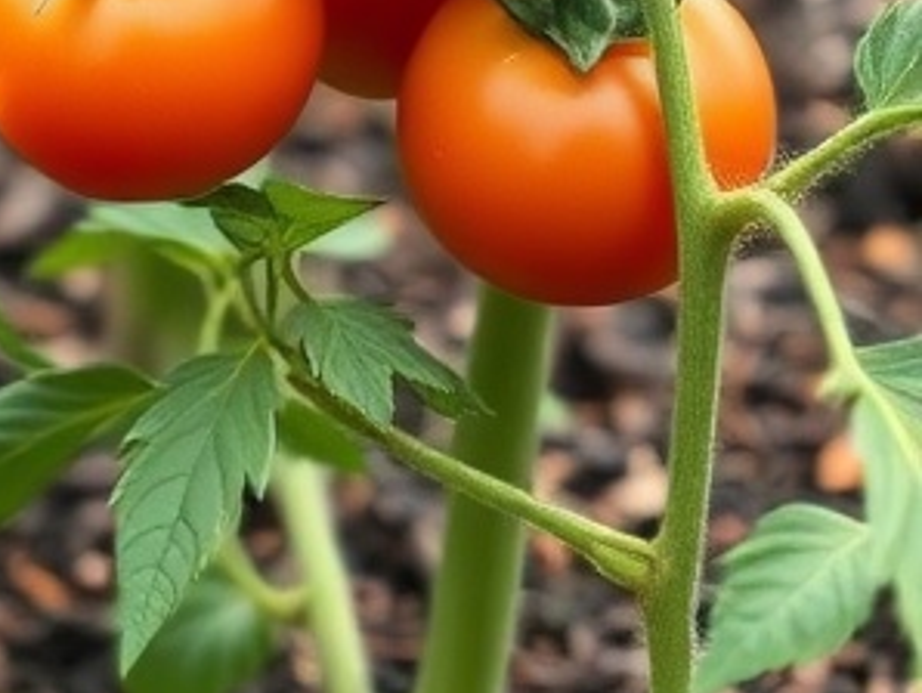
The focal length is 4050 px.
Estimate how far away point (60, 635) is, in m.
1.08
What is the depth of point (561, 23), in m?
0.66
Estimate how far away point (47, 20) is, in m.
0.67
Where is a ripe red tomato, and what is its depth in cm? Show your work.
Pixel: (567, 143)
Edges: (403, 171), (775, 109)
Span in the image = √((775 - 403)² + (171 - 109)²) = 377 px
Physical span ≈ 6.2 cm
Distance = focal length · physical span / span in the image = 4050 · 6.2 / 377 = 66.6 cm
